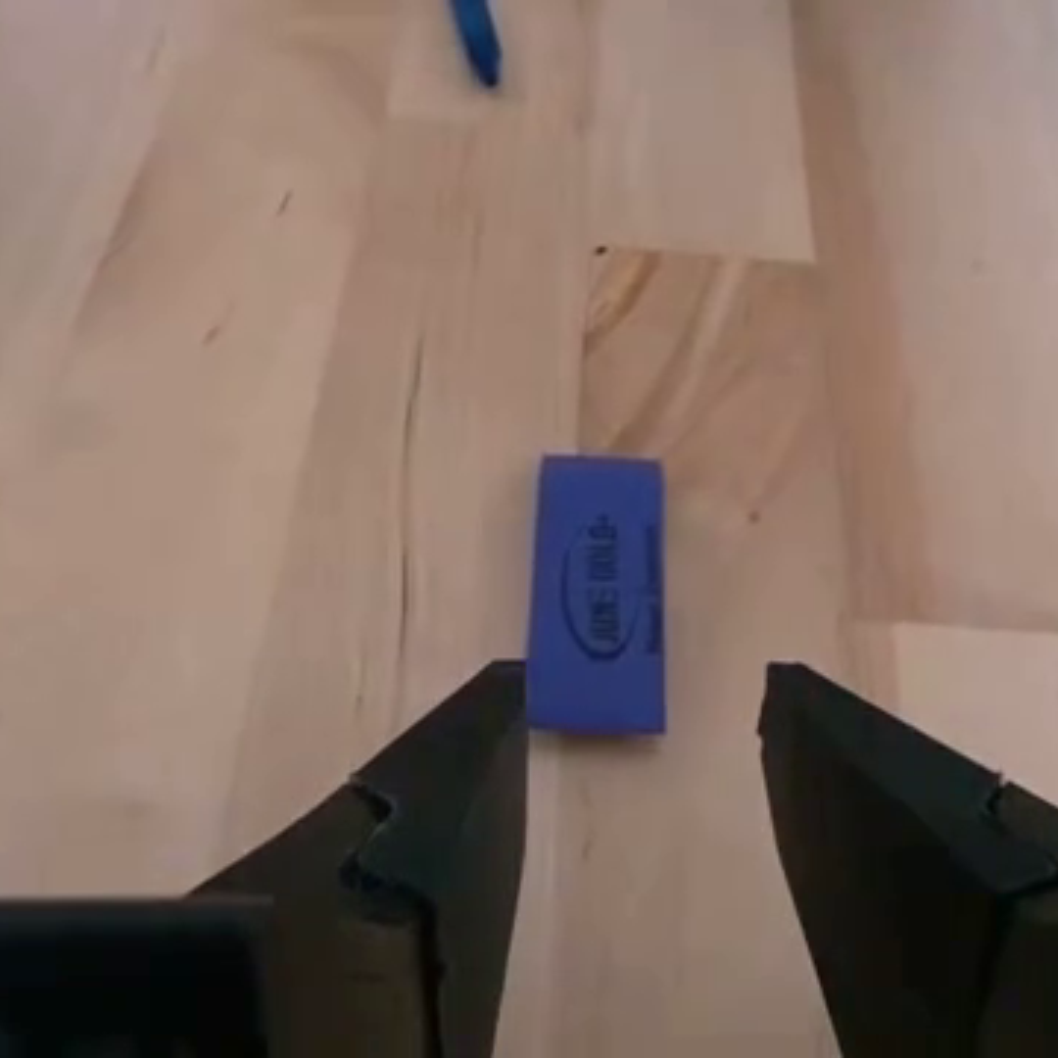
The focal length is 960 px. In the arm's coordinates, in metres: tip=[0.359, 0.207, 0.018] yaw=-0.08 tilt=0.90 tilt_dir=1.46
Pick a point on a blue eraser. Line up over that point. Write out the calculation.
Blue eraser: at (595, 630)
Going straight down, the gripper lands at: (627, 784)
Error right in the picture ≈ -0.006 m
Error up in the picture ≈ 0.021 m
Picture right, in the arm's axes = (cos(yaw), sin(yaw)) = (cos(-0.08), sin(-0.08)) = (0.997, -0.080)
Picture up, in the arm's axes = (-sin(yaw), cos(yaw)) = (0.080, 0.997)
Move = error right · picture right + error up · picture up = -0.006 · (0.997, -0.080) + 0.021 · (0.080, 0.997) = (-0.004, 0.021) m
Goal = tip + move = (0.359, 0.207) + (-0.004, 0.021) = (0.355, 0.228) m
Length of the move = √((-0.004)² + 0.021²) = 0.021 m
Lined up before the move (within 0.02 m)? 0.021 ≥ 0.02, so no
